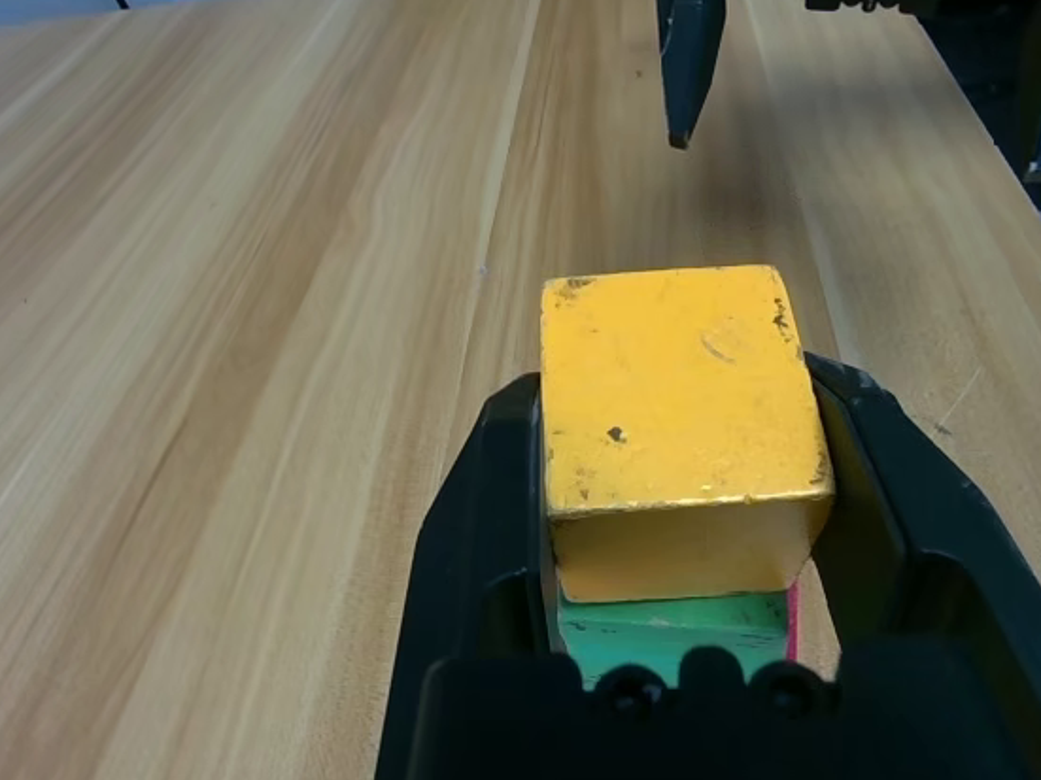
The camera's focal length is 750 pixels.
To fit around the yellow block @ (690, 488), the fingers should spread 3.9 cm.
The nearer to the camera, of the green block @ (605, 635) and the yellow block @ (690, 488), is the yellow block.
